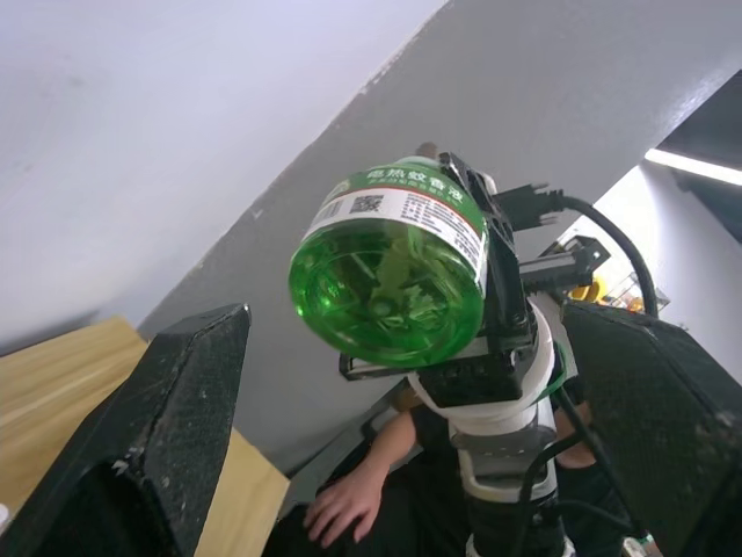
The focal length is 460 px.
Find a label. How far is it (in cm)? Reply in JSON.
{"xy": [410, 194], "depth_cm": 12.3}
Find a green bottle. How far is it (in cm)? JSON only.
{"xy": [387, 275], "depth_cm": 12.4}
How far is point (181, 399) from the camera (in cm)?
6.9
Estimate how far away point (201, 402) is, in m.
0.076
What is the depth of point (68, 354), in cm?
44.6
